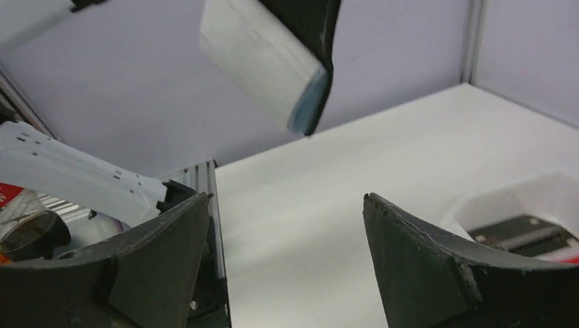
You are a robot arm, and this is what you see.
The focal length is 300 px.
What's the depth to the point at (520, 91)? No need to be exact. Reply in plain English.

It's 67 cm away.

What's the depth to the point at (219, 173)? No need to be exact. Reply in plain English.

It's 71 cm away.

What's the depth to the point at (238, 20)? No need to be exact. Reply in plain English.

It's 17 cm away.

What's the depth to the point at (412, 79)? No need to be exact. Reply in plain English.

It's 78 cm away.

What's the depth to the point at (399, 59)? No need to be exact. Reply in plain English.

It's 74 cm away.

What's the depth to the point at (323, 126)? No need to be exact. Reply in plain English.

It's 79 cm away.

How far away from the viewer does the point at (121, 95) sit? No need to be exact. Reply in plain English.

Close to 63 cm.

